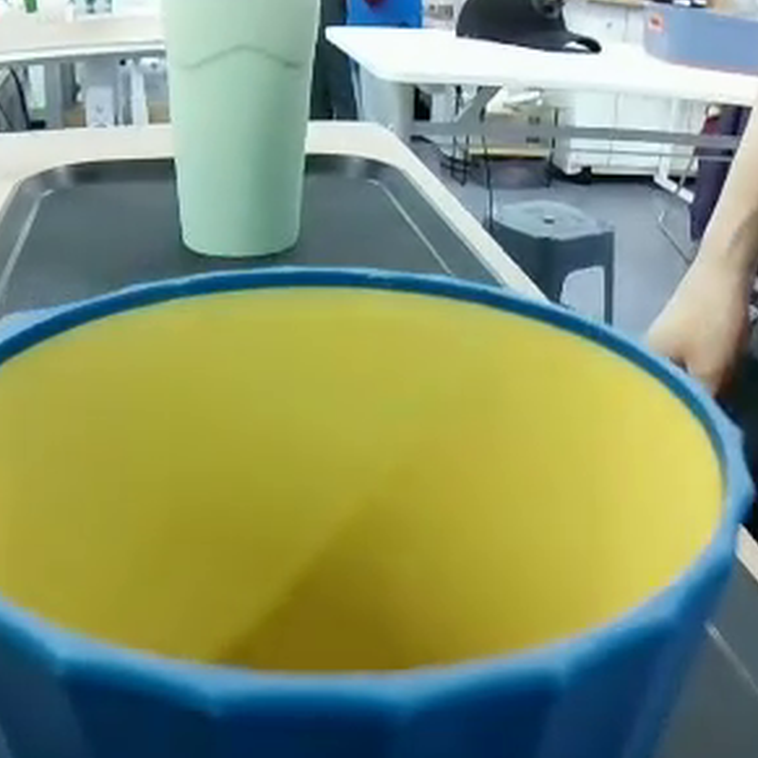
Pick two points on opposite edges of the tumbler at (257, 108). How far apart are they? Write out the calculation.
Physical size ≈ 7.4 cm
Edge pixels: (170, 108), (308, 108)
Apparent size = 308 − 170 = 138 px
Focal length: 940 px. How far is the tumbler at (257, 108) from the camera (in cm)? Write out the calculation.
Depth = focal length × physical size / apparent size = 940 × 7.4 / 138 = 50.4 cm
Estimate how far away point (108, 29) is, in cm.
164.0
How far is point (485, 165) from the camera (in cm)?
341.4
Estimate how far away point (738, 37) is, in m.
1.439
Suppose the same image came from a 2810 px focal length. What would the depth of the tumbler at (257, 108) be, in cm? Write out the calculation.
Depth = focal length × physical size / apparent size = 2810 × 7.4 / 138 = 150.7 cm
